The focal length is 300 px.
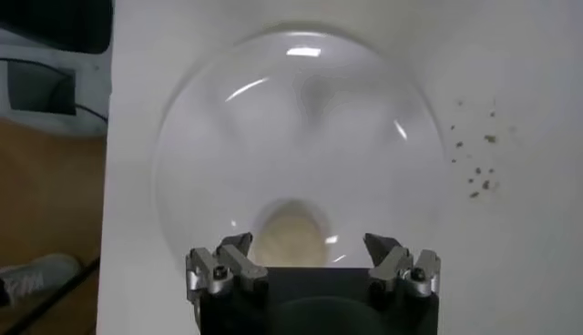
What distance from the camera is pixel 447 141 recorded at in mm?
357

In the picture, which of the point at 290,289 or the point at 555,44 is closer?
the point at 290,289

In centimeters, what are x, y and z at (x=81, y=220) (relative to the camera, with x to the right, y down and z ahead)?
(-74.6, 18.1, 103.4)

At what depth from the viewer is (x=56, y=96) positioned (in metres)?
0.795

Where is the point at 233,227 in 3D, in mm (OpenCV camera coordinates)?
(-69, 66, 336)

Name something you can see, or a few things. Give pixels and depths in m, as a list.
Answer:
- plate (183, 137): 0.312 m
- bun (291, 236): 0.343 m

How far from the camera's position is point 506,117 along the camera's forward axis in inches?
14.25

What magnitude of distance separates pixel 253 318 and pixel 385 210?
25.5cm

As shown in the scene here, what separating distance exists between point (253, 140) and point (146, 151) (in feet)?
0.389

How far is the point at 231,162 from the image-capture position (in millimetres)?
331

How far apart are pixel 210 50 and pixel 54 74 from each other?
728 mm

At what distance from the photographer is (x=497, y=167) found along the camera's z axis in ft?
1.190

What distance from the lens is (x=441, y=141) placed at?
336mm

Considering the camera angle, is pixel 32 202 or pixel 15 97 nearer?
pixel 15 97

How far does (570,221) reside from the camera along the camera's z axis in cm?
37.3

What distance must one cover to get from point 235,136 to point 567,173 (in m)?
0.412

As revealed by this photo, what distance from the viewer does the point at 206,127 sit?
319 mm

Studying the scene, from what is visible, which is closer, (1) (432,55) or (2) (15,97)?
(1) (432,55)
